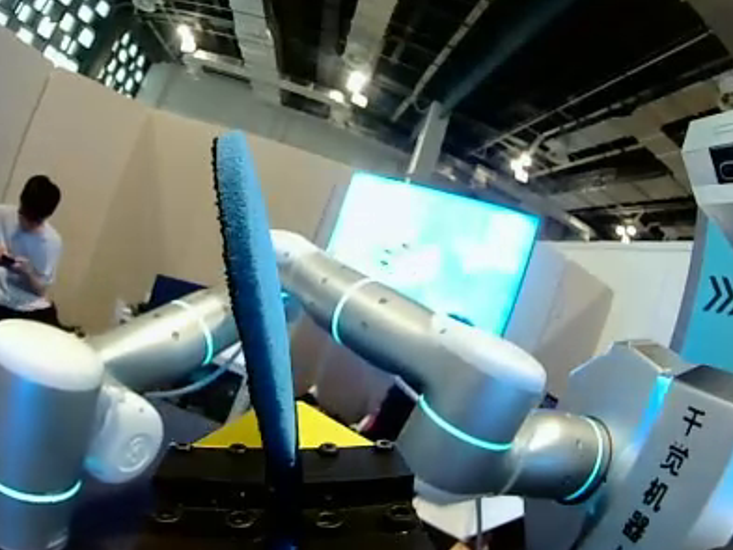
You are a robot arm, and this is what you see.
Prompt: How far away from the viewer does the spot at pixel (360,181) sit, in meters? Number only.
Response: 2.131

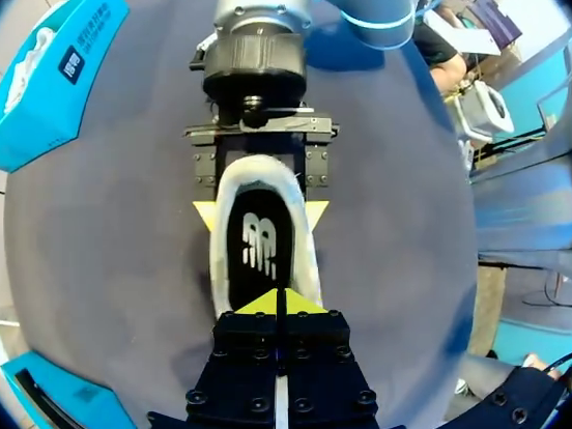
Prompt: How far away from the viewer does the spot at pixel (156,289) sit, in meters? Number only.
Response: 0.211

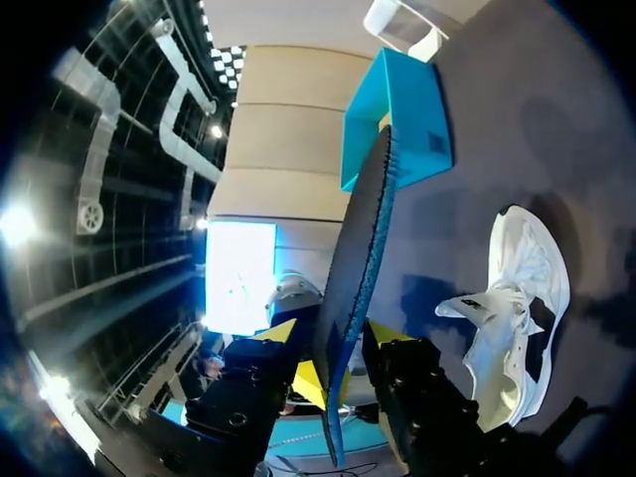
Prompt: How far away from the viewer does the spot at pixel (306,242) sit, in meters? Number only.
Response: 1.918

